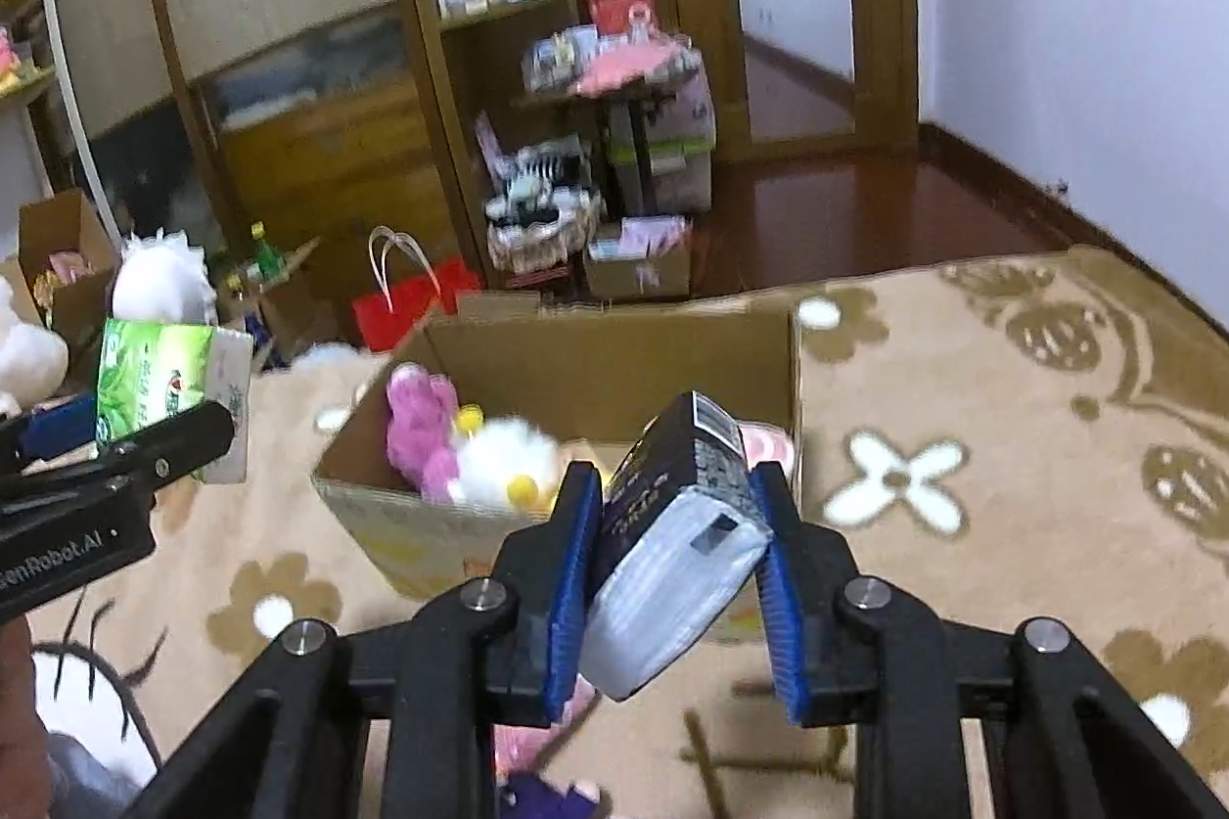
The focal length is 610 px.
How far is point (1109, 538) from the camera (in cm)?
27.0
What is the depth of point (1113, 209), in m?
1.21
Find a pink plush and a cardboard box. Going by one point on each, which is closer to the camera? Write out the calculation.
Pink plush: pixel (423, 402), depth ≈ 32.4 cm
Cardboard box: pixel (614, 279), depth ≈ 134.8 cm
Comparison: 32.4 < 134.8
Closer: pink plush
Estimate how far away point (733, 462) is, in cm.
10.8
